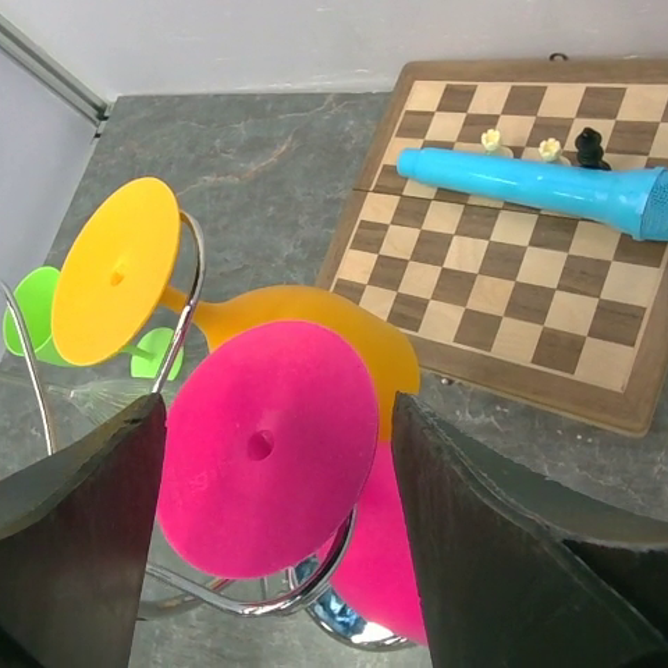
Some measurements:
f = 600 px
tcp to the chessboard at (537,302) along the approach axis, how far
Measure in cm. The chessboard at (537,302): 22.6cm.
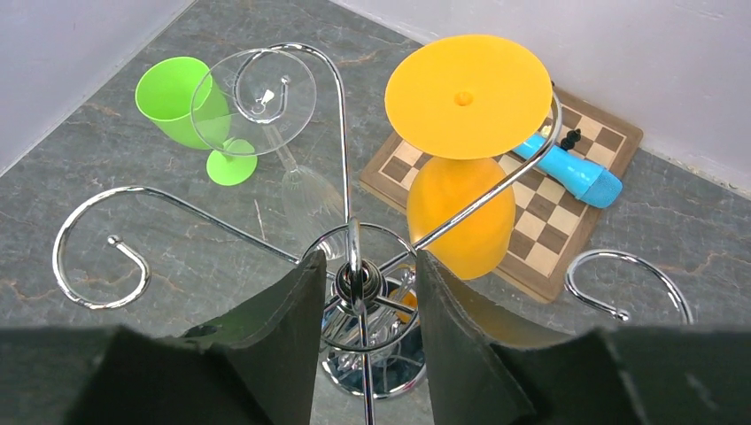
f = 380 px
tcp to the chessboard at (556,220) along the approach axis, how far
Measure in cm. The chessboard at (556,220): 21.8cm.
